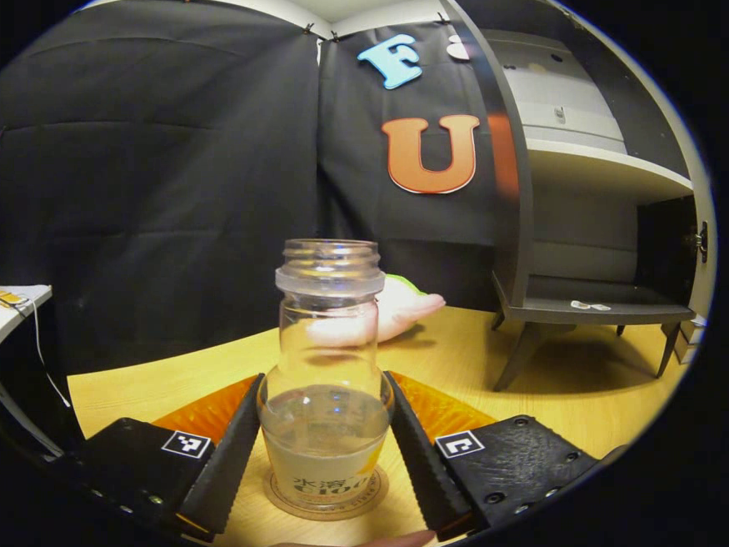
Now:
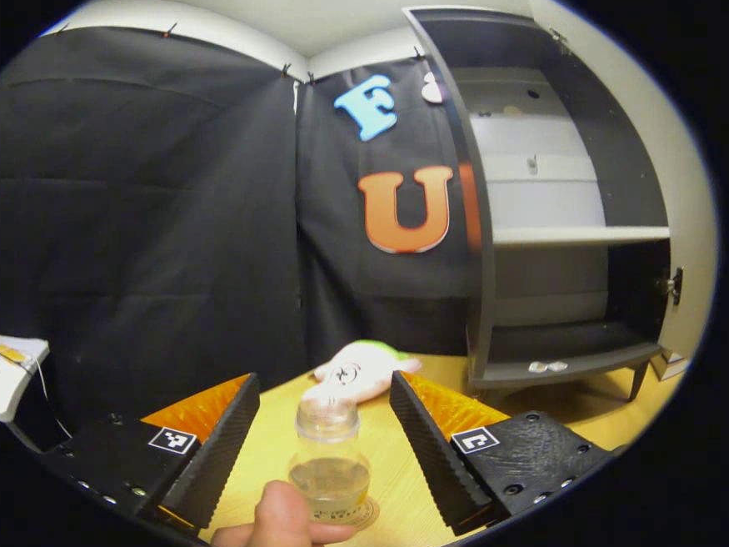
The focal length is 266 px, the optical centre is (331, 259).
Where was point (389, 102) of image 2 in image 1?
[414, 57]
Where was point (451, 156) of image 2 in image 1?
[478, 105]
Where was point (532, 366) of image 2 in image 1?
[568, 300]
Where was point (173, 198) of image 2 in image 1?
[192, 136]
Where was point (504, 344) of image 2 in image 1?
[534, 282]
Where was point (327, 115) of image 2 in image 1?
[350, 67]
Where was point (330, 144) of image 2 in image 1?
[353, 93]
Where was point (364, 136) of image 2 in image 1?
[388, 85]
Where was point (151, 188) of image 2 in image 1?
[169, 127]
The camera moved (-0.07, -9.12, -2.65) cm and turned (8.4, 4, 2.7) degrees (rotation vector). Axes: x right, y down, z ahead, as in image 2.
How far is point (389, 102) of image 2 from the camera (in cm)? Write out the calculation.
In image 1: (414, 57)
Lens distortion: too large to triangulate
Depth: about 88.6 cm
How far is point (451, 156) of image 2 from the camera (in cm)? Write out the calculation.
In image 1: (478, 105)
Lens distortion: too large to triangulate
Depth: about 75.5 cm
